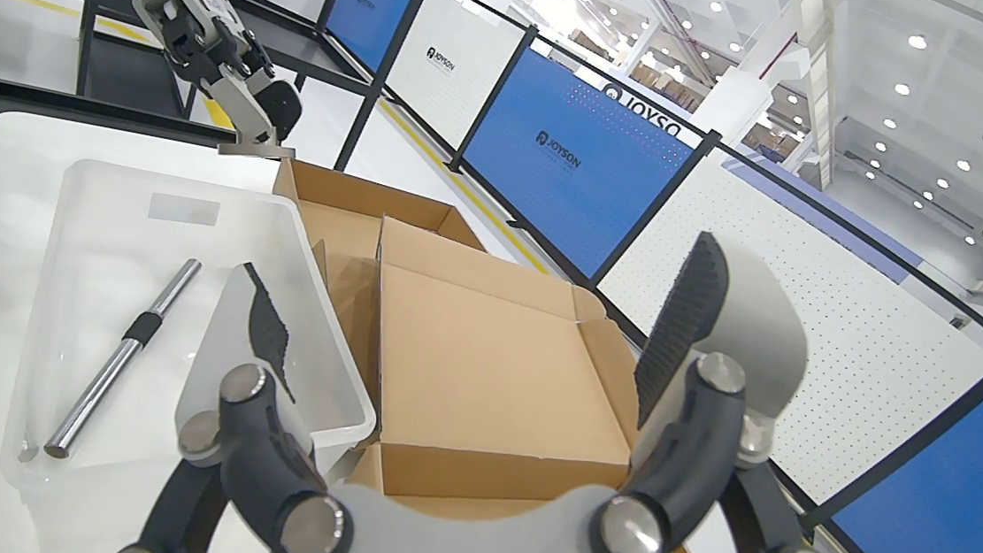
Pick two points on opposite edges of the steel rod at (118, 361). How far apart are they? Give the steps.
Real span ≈ 19.5 cm
Opposite edges: (52, 456), (192, 259)
Span in the image = √((192 − 52)² + (456 − 259)²) = 242 px
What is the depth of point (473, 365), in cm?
40.9
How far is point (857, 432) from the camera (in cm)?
154.2
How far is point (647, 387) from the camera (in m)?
0.09
